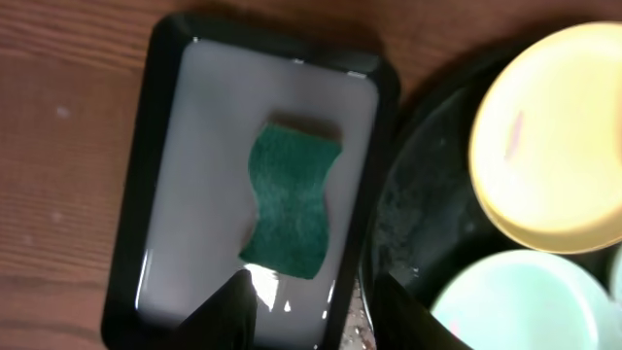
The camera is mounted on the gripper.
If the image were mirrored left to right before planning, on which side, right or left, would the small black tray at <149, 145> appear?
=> right
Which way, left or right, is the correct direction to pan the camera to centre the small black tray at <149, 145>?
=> left
